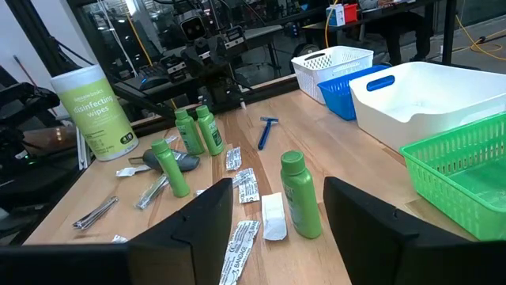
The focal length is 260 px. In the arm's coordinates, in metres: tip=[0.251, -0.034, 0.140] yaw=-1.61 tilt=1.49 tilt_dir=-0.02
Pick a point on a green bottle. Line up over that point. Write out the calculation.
Green bottle: pixel (296, 175)
Where the gripper would land: below the image
Error right in the image ≈ 0.006 m
Error up in the image ≈ 0.122 m
Image right, in the arm's axes = (cos(yaw), sin(yaw)) = (cos(-1.61), sin(-1.61)) = (-0.039, -0.999)
Image up, in the arm's axes = (-sin(yaw), cos(yaw)) = (0.999, -0.039)
Move = error right · image right + error up · image up = 0.006 · (-0.039, -0.999) + 0.122 · (0.999, -0.039) = (0.122, -0.011) m
Goal = tip + move = (0.251, -0.034) + (0.122, -0.011) = (0.373, -0.045) m
Distance to move = √(0.122² + (-0.011)²) = 0.122 m
Lined up already (within 0.02 m)? 0.122 ≥ 0.02, so no
